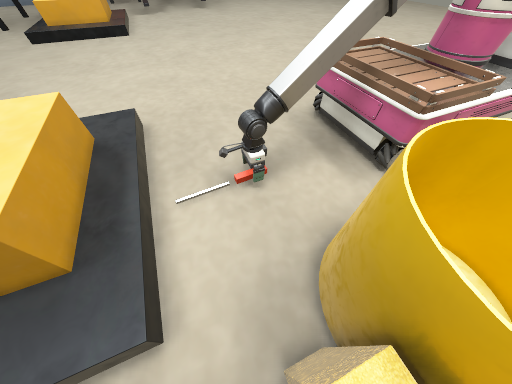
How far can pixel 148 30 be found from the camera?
2.19m

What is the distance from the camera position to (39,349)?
1.176ft

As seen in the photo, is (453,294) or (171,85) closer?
(453,294)

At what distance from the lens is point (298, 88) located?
20.98 inches

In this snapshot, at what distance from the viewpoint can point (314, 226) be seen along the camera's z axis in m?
0.62

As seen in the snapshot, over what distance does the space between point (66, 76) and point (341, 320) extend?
209.3 centimetres

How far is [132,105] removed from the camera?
1.11m

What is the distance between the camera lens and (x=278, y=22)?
246.5 centimetres

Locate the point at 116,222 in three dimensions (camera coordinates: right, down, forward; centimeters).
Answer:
(-37.9, 8.3, 52.8)

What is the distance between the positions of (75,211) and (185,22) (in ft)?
9.66

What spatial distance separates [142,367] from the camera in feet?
1.34

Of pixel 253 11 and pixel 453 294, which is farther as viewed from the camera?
pixel 253 11

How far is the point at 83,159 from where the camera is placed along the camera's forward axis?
25.17 inches

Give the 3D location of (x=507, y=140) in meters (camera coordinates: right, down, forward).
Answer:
(0.445, -0.091, 0.343)

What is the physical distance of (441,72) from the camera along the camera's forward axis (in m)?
0.75

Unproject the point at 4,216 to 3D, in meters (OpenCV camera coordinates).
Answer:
(-0.439, 0.043, 0.339)

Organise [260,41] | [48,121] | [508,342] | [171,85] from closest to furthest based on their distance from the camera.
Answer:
[508,342] < [48,121] < [171,85] < [260,41]

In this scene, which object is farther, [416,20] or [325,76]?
[416,20]

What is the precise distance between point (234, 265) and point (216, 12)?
3720 millimetres

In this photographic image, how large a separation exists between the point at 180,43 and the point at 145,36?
1.612 feet

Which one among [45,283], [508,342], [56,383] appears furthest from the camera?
[45,283]

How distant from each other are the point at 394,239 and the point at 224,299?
416mm

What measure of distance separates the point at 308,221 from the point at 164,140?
739mm
